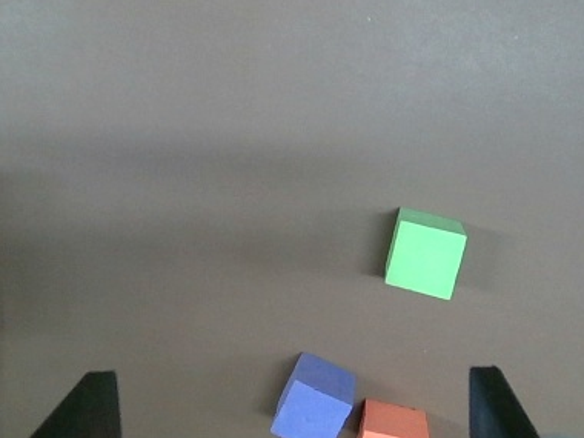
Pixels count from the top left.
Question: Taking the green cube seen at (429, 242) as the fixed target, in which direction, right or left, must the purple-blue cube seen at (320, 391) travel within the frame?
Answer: Right

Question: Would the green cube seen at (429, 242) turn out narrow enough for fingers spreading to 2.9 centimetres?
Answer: No

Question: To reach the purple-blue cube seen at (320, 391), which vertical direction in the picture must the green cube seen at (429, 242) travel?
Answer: Down

